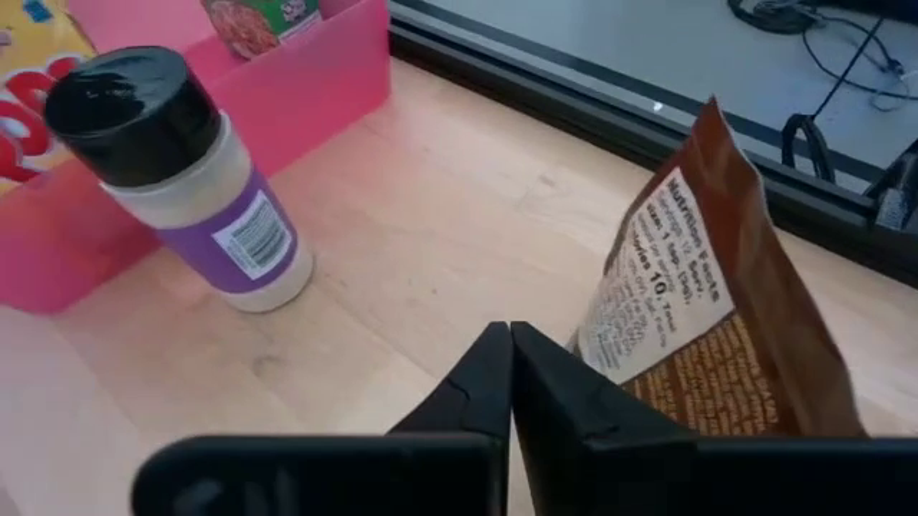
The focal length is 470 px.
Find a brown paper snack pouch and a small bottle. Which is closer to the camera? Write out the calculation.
Brown paper snack pouch: at (703, 331), depth ≈ 10.1 cm
Small bottle: at (135, 116), depth ≈ 13.3 cm
Depths: 10.1 < 13.3
Closer to the camera: brown paper snack pouch
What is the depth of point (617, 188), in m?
0.24
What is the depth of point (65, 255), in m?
0.21
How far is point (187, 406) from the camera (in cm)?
20.1
